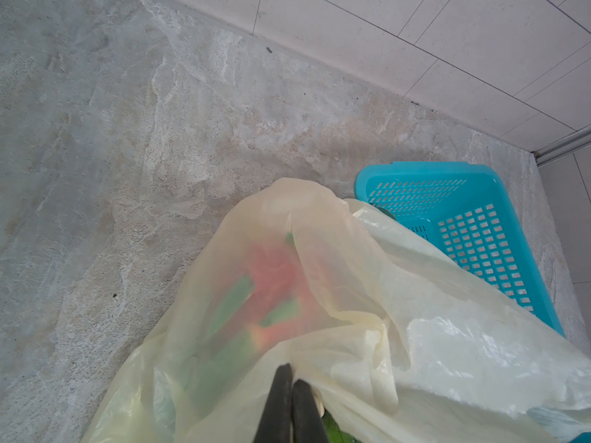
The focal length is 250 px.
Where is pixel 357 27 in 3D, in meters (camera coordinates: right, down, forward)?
(0.097, -0.291, 0.407)

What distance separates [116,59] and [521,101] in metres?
0.722

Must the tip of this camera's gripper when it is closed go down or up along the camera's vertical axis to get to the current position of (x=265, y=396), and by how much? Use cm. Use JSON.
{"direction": "down", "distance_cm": 2.3}

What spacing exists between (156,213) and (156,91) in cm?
14.8

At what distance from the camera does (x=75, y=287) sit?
220mm

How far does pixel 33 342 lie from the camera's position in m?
0.199

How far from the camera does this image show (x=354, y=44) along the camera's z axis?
429 millimetres

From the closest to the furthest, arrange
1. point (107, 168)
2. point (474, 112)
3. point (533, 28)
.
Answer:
point (107, 168), point (533, 28), point (474, 112)

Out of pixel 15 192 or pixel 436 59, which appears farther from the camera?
pixel 436 59

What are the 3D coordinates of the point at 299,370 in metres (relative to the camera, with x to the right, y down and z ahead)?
(0.001, 0.056, 0.098)

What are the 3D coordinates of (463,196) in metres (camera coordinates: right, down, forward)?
(0.269, -0.037, 0.405)

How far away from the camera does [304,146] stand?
366 millimetres

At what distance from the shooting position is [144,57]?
0.310 metres

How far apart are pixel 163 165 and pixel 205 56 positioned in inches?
6.60

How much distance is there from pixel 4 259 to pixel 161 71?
0.814 ft

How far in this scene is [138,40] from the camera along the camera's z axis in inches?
12.32

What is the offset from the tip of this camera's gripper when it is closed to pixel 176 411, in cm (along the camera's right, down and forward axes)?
(-10.1, 9.9, 11.1)

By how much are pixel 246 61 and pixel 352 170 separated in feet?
0.717

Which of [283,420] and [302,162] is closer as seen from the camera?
[283,420]

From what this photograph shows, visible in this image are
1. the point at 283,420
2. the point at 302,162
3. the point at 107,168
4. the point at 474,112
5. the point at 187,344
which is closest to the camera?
the point at 283,420

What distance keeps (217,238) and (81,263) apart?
12.8 cm

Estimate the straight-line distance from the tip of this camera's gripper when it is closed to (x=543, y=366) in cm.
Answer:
14.4

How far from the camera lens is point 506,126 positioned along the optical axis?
23.39 inches

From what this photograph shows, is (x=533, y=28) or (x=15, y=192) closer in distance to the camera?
(x=15, y=192)

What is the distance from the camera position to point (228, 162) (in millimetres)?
311

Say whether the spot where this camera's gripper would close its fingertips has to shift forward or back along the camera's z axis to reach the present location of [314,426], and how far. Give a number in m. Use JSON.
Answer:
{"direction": "back", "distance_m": 0.031}

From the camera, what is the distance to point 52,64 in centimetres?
26.7
